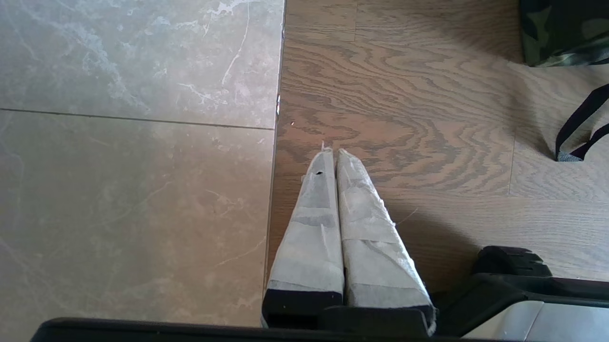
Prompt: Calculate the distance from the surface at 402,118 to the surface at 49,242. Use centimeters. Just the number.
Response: 71.8

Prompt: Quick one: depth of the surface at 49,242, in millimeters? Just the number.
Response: 587

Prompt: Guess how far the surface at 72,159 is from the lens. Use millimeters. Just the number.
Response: 573

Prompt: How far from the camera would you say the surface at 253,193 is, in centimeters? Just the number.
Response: 56.7

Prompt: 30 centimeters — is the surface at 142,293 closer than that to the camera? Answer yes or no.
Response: no

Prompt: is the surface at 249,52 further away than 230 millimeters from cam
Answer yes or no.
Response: yes

